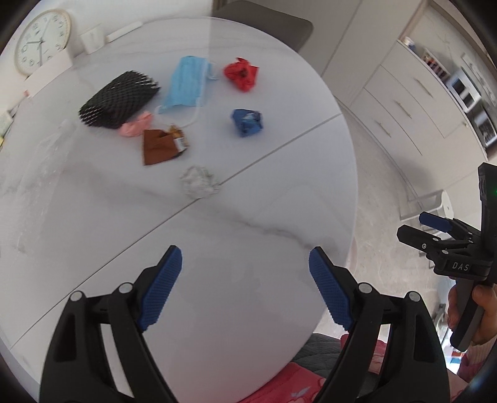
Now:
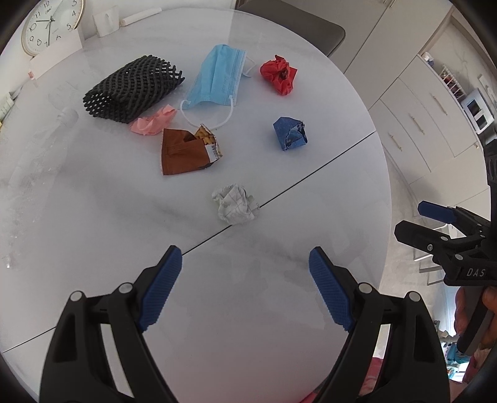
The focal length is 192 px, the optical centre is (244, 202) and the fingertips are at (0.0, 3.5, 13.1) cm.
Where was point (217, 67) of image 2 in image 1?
[185, 76]
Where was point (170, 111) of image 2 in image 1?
[148, 116]
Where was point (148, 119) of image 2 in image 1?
[131, 124]
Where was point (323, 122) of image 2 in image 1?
[282, 110]
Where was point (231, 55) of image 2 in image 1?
[196, 63]
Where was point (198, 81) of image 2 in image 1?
[171, 89]
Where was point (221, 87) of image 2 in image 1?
[188, 91]
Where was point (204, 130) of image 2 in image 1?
[174, 128]
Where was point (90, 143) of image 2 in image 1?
[87, 147]
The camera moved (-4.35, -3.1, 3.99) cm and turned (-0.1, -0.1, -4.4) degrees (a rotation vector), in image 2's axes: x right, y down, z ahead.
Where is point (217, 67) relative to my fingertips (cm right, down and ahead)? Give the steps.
Same point in image 1: (185, 76)
Lens distortion: too large to triangulate
Depth by eye ≈ 20.2 cm
Right of the camera ≈ -3.5 cm
Down from the camera ≈ -17.5 cm
From the fingertips = (right, down, depth) - fingertips = (-3.5, -17.5, 20.2) - (0.0, 3.5, 13.1) = (-3.5, -21.0, 7.1) cm
Would closing now pinch that exact spot? no
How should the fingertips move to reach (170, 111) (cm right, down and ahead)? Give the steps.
Same point in image 1: (148, 116)
Lens distortion: too large to triangulate
Depth by eye ≈ 19.0 cm
Right of the camera ≈ -8.5 cm
Down from the camera ≈ -10.4 cm
From the fingertips = (right, down, depth) - fingertips = (-8.5, -10.4, 19.0) - (0.0, 3.5, 13.1) = (-8.5, -13.9, 5.9) cm
Would closing now pinch that exact spot? no
